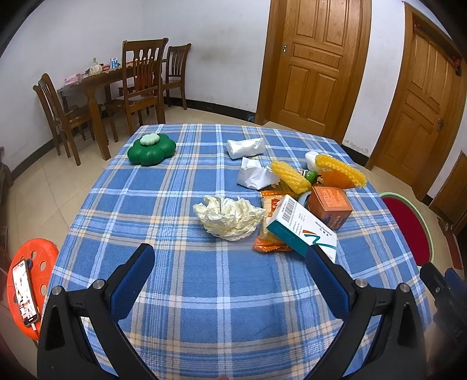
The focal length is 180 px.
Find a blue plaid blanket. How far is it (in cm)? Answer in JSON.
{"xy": [218, 306], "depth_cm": 14.9}
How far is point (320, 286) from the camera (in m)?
0.082
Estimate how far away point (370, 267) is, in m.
0.176
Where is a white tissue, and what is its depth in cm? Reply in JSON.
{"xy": [231, 219], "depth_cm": 18.8}
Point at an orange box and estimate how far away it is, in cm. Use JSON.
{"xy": [328, 203], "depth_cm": 20.0}
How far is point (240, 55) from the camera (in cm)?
149.5
